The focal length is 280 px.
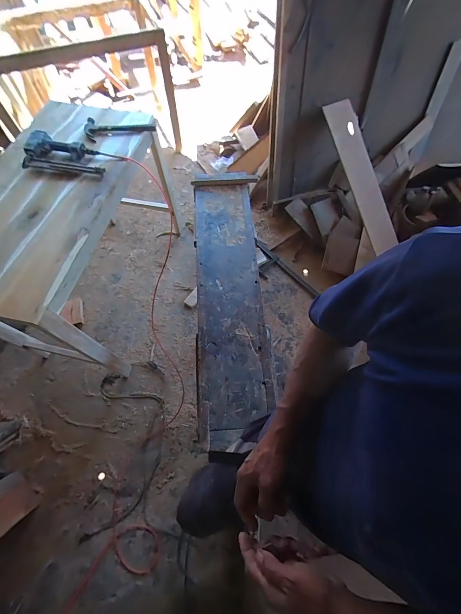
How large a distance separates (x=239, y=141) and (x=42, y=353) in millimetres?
2010

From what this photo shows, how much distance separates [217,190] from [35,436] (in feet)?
4.919

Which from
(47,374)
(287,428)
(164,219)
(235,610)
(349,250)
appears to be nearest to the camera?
(287,428)

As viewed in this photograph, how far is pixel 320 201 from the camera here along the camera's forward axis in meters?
1.747

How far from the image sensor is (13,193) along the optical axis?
97.7 centimetres

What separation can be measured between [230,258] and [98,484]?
118.2 cm

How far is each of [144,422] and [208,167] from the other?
1.842 metres

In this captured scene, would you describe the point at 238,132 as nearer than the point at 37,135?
No

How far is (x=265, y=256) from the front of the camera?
179.2 centimetres

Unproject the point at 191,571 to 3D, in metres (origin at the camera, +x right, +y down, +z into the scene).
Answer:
(-0.152, 1.036, 1.096)

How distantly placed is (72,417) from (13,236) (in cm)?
90.5

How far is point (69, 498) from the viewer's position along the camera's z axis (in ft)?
4.088

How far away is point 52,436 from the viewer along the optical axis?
1.359m

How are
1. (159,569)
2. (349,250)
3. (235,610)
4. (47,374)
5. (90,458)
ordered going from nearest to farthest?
(235,610)
(159,569)
(90,458)
(47,374)
(349,250)

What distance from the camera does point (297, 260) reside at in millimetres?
1790

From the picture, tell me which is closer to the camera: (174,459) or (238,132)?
(174,459)

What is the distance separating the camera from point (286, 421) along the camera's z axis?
0.434m

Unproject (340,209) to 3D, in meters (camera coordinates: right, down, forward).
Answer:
(0.685, -0.608, 1.737)

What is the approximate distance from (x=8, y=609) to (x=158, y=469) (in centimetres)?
68.3

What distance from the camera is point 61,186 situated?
3.336 feet

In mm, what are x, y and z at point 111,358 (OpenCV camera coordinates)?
(-521, 227, 1224)

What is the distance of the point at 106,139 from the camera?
1.163 m

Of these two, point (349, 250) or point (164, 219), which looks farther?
point (164, 219)
